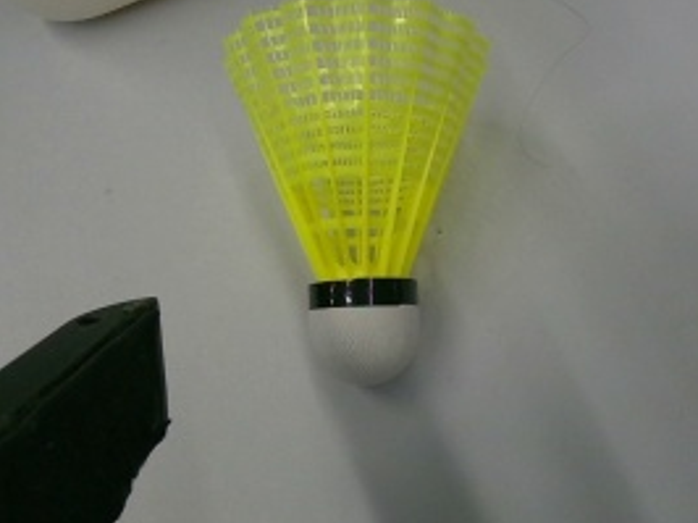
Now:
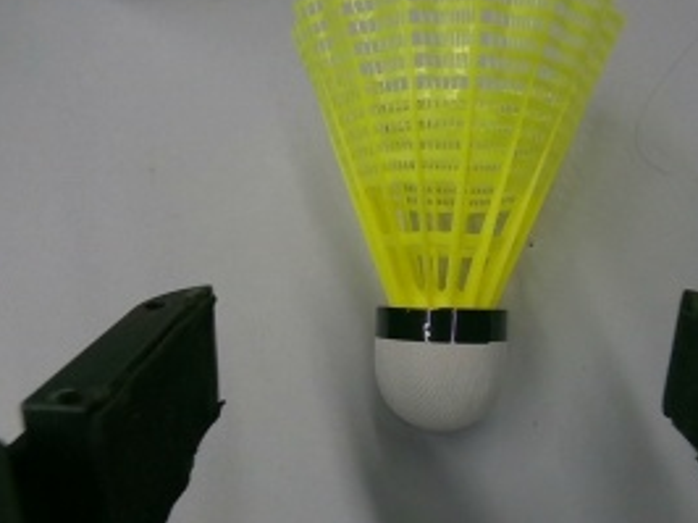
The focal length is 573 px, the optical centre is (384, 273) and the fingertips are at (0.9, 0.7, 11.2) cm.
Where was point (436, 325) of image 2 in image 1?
[356, 292]
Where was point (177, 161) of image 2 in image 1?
[130, 184]
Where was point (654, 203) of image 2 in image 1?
[538, 192]
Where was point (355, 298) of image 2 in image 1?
[293, 286]
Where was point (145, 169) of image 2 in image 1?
[102, 192]
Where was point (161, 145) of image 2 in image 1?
[115, 171]
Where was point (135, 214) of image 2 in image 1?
[93, 233]
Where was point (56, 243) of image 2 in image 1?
[21, 262]
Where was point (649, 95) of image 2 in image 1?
[527, 104]
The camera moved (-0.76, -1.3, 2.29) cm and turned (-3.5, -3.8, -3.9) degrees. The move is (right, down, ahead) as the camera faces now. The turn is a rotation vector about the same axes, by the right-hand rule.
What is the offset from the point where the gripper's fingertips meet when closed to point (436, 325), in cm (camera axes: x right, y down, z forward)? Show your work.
Match in image 1: (356, 292)
Lens distortion: small
Without the rotation = (356, 292) rotated by (3.5, 3.8, 3.9) degrees = (394, 256)
Parallax in y = 256 - 325 = -69 px
Pixels from centre = 256 - 273 = -17 px
Depth = (focal length * move down - pixels from centre * move ahead) / parallax = (573 * (-1.3) - (-17) * 2.29) / (-69) = (-744.9 - (-38.93)) / (-69) = -705.97 / (-69) = 10.2 cm
Right of the camera = (x - centre x) * depth / focal length = (436 - 384) * 10.2 / 573 = 0.9 cm
Down from the camera = (y - centre y) * depth / focal length = (325 - 273) * 10.2 / 573 = 0.9 cm
Offset = (right, down, depth) - fingertips = (0.9, 0.9, 10.2) - (0.9, 0.7, 11.2) = (0.0, 0.2, -1.0) cm
Between the fingers? yes
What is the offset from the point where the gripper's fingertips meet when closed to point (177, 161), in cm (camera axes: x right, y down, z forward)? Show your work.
Match in image 1: (130, 184)
Lens distortion: small
Without the rotation = (130, 184) rotated by (3.5, 3.8, 3.9) degrees = (179, 135)
Parallax in y = 135 - 161 = -26 px
Pixels from centre = 135 - 273 = -138 px
Depth = (focal length * move down - pixels from centre * move ahead) / parallax = (573 * (-1.3) - (-138) * 2.29) / (-26) = (-744.9 - (-316.02)) / (-26) = -428.88 / (-26) = 16.5 cm
Right of the camera = (x - centre x) * depth / focal length = (177 - 384) * 16.5 / 573 = -6.0 cm
Down from the camera = (y - centre y) * depth / focal length = (161 - 273) * 16.5 / 573 = -3.2 cm
Offset = (right, down, depth) - fingertips = (-6.0, -3.2, 16.5) - (0.9, 0.7, 11.2) = (-6.9, -3.9, 5.3) cm
Between the fingers? no
